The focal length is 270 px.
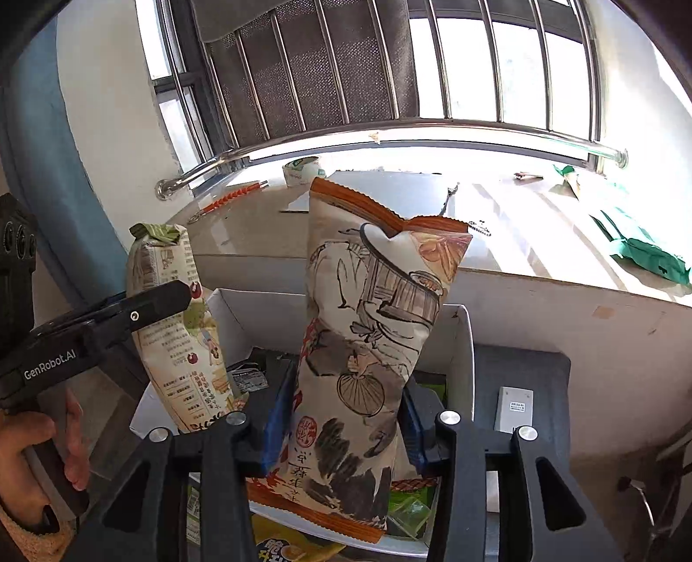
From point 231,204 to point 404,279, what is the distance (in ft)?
1.98

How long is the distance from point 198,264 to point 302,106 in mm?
505

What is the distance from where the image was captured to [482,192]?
401 millimetres

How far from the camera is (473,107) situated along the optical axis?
47.7 centimetres

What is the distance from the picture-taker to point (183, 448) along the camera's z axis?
0.200ft

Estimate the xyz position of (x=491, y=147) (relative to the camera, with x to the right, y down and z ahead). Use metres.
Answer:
(0.406, -0.378, 0.606)

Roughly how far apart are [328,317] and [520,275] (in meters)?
0.24

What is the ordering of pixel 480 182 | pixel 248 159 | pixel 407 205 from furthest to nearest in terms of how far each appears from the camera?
1. pixel 248 159
2. pixel 480 182
3. pixel 407 205

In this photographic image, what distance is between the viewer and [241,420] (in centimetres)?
7.4

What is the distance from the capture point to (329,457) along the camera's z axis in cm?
8.5

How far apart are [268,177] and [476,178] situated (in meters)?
0.54

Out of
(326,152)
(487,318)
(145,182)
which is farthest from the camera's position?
(326,152)

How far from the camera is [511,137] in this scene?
0.57m

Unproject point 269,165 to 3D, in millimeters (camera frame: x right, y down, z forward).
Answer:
(-256, -397, 832)

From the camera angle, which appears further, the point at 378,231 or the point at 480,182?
the point at 480,182

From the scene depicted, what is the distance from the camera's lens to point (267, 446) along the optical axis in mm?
68

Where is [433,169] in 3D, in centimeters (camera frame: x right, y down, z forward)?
(18.4, -23.7, 51.3)

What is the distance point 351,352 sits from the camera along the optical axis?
0.09m

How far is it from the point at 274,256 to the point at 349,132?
45.6cm

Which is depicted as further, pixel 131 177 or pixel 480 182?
pixel 131 177

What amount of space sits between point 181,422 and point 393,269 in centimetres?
17.4

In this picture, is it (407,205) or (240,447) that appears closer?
(240,447)

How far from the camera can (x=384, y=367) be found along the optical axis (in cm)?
8.8
